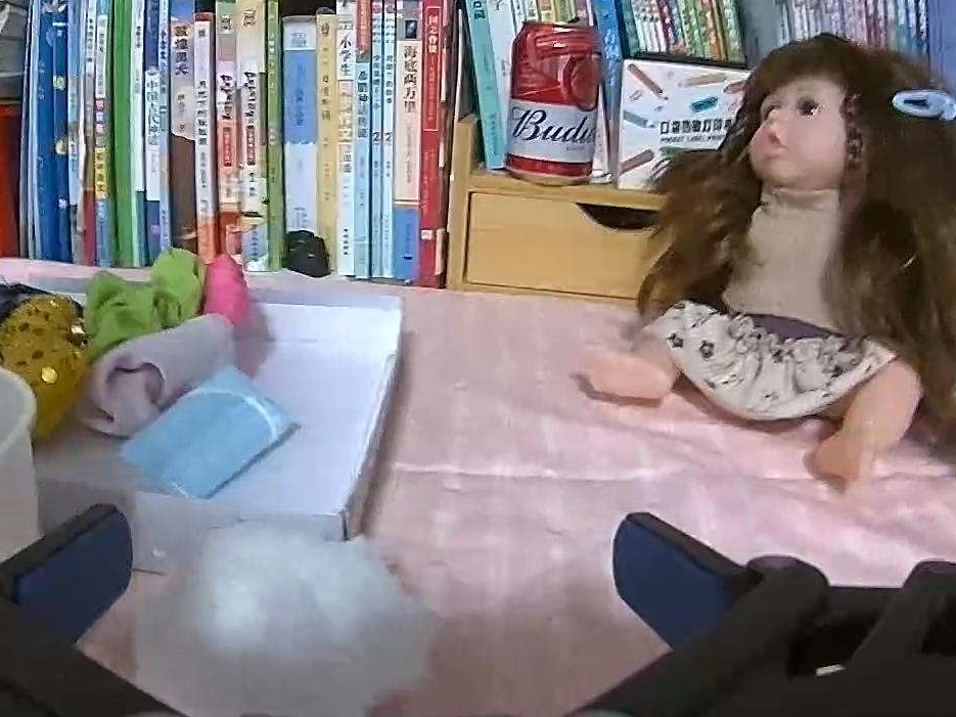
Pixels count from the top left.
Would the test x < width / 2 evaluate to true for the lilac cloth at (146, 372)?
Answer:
yes
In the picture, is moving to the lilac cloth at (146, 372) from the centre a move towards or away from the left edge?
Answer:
towards
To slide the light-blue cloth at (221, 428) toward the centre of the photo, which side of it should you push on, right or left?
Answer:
left
